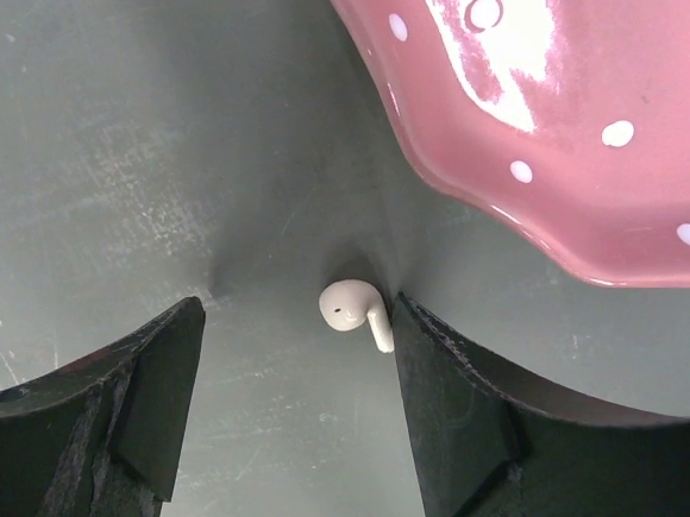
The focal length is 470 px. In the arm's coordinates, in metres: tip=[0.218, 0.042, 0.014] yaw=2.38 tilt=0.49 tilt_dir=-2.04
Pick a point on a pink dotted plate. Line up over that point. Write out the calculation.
Pink dotted plate: pixel (547, 111)
Where the gripper would land: (299, 299)
Error right in the picture ≈ 0.061 m
Error up in the picture ≈ 0.064 m
Picture right, in the arm's axes = (cos(yaw), sin(yaw)) = (cos(2.38), sin(2.38)) = (-0.724, 0.690)
Picture up, in the arm's axes = (-sin(yaw), cos(yaw)) = (-0.690, -0.724)
Move = error right × picture right + error up × picture up = 0.061 × (-0.724, 0.690) + 0.064 × (-0.690, -0.724) = (-0.088, -0.004) m
Goal = tip + move = (0.218, 0.042) + (-0.088, -0.004) = (0.130, 0.038) m
Distance to move = √((-0.088)² + (-0.004)²) = 0.088 m
Lined up already (within 0.02 m)? 0.088 ≥ 0.02, so no
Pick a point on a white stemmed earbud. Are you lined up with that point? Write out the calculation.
White stemmed earbud: pixel (353, 309)
Where the gripper would land: (299, 299)
Error right in the picture ≈ 0.018 m
Error up in the picture ≈ 0.003 m
Picture right, in the arm's axes = (cos(yaw), sin(yaw)) = (cos(2.38), sin(2.38)) = (-0.724, 0.690)
Picture up, in the arm's axes = (-sin(yaw), cos(yaw)) = (-0.690, -0.724)
Move = error right × picture right + error up × picture up = 0.018 × (-0.724, 0.690) + 0.003 × (-0.690, -0.724) = (-0.015, 0.010) m
Goal = tip + move = (0.218, 0.042) + (-0.015, 0.010) = (0.203, 0.052) m
Distance to move = √((-0.015)² + 0.010²) = 0.018 m
Lined up (within 0.02 m)? 0.018 < 0.02, so yes
